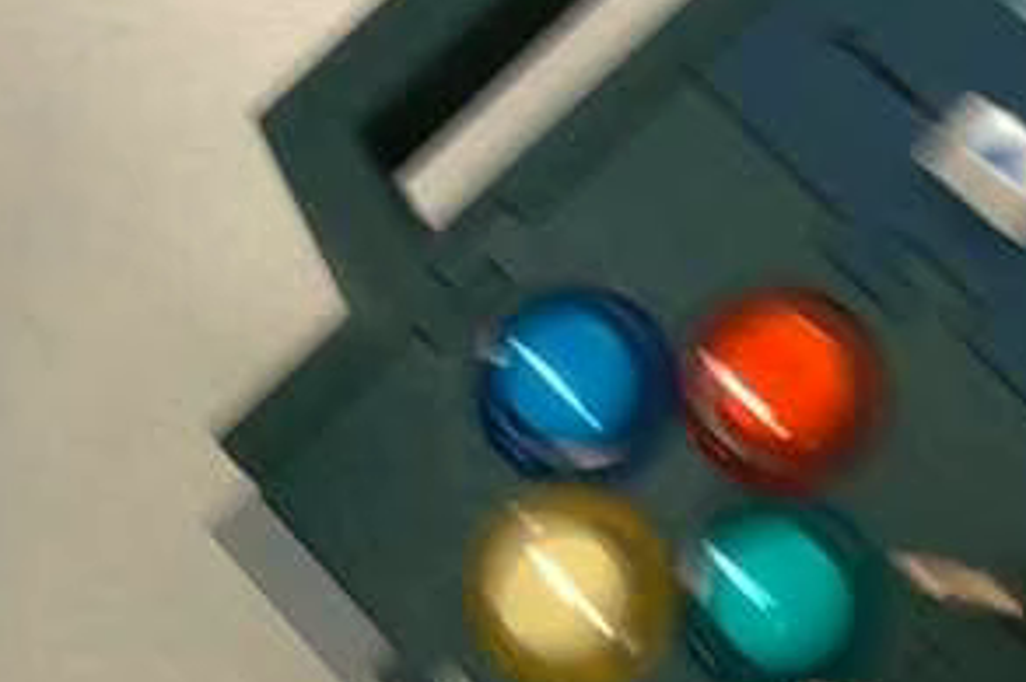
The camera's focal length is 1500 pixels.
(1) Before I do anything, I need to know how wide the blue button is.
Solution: 0.030 m
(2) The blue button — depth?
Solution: 0.231 m
